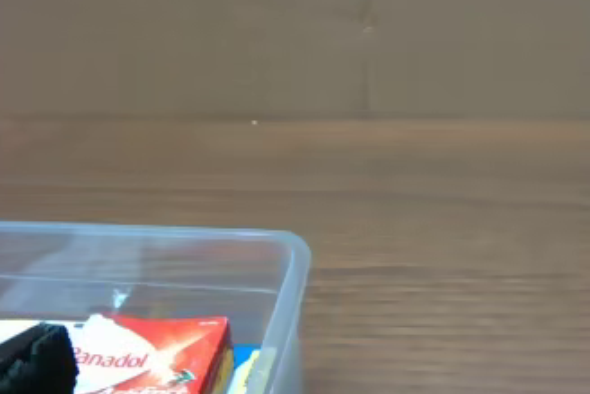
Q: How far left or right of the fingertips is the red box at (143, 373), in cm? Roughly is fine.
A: 9 centimetres left
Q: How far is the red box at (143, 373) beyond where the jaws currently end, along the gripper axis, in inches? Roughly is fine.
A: 4 inches
